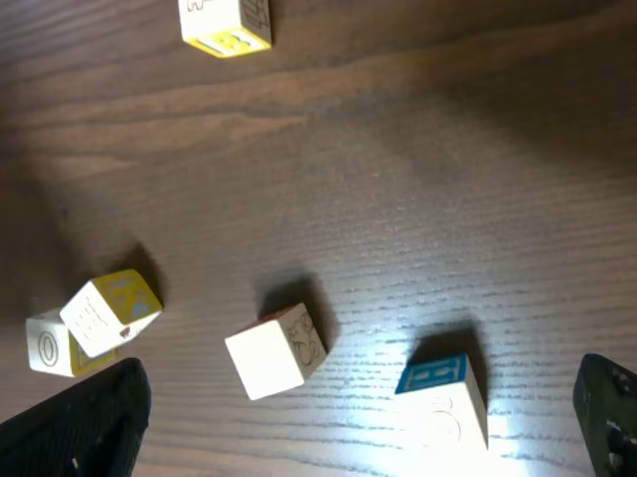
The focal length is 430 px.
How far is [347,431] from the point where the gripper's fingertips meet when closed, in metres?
0.14

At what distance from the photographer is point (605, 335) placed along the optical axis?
166mm

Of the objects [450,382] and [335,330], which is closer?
[450,382]

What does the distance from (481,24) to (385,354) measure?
15.0 cm

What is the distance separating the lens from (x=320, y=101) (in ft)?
0.66

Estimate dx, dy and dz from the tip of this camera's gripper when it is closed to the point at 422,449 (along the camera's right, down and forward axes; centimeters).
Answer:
(3.4, 5.0, 7.5)

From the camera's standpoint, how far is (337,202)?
202 mm

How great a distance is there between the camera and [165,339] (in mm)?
250

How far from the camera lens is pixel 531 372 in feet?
0.58

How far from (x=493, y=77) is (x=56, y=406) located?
17.7 centimetres

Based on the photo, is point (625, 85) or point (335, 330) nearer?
point (625, 85)

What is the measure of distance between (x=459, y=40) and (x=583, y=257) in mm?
103

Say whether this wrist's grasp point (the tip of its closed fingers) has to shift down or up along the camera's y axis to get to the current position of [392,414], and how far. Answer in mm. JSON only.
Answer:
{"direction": "down", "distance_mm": 50}

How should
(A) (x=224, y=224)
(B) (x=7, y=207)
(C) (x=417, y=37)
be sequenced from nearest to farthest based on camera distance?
(C) (x=417, y=37) < (A) (x=224, y=224) < (B) (x=7, y=207)

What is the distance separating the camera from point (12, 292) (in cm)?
29.2

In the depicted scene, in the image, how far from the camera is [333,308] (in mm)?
209

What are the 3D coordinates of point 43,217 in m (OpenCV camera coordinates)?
(-0.166, -0.013, 0.274)

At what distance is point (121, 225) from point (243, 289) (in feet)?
0.28

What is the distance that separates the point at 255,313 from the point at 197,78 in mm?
123

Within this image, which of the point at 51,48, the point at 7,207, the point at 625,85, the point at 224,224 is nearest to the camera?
the point at 625,85

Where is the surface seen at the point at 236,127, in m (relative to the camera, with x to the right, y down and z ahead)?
(-0.040, -0.055, 0.218)

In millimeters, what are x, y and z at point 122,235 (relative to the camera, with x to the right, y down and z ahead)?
(-110, -2, 253)

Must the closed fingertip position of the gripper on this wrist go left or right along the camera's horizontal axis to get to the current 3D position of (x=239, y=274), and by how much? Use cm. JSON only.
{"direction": "left", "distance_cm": 4.8}

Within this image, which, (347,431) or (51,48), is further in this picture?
(51,48)

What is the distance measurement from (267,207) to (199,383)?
108 mm

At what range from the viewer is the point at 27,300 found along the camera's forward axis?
0.29 metres

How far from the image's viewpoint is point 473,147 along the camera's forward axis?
0.18m
